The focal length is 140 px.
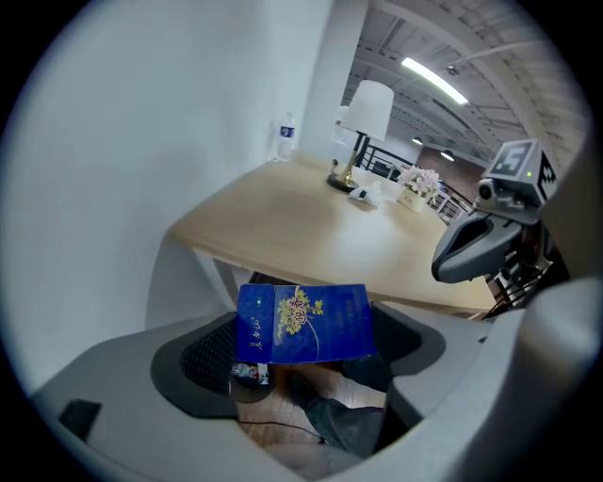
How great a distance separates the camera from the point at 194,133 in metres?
0.194

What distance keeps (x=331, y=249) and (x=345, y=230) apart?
0.080 meters

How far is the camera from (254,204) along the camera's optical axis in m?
0.312

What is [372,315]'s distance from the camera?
100 millimetres

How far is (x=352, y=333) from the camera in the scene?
97mm

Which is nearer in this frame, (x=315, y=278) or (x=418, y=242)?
(x=315, y=278)

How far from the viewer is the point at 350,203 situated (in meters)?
0.428

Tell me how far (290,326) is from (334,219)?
0.279 m

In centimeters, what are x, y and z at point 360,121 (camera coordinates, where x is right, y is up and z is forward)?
(17.1, 34.9, 33.2)

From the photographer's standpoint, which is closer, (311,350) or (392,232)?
(311,350)

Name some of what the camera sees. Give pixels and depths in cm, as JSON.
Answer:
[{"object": "blue packet", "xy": [303, 323], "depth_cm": 9.9}]

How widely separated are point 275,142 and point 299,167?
0.159m

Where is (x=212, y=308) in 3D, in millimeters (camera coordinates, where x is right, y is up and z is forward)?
(-327, -250, 434)

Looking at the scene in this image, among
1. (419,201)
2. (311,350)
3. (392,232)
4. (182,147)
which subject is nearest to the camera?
(311,350)

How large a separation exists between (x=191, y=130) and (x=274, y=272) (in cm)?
30.4

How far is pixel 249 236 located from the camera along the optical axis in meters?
0.237

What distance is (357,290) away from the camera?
0.367 ft

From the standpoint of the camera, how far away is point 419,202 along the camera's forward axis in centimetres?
52.2
